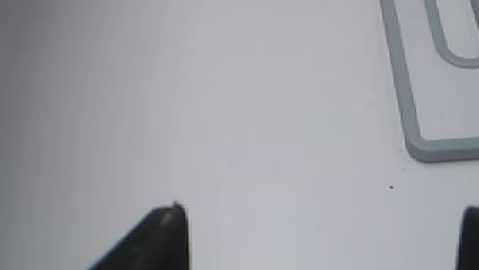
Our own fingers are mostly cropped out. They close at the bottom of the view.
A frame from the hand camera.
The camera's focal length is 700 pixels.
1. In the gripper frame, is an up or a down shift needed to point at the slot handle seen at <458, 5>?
down
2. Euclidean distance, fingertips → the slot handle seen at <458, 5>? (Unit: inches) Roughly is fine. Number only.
14
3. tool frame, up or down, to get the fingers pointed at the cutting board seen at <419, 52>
down
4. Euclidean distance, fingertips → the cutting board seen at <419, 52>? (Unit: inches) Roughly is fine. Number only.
13
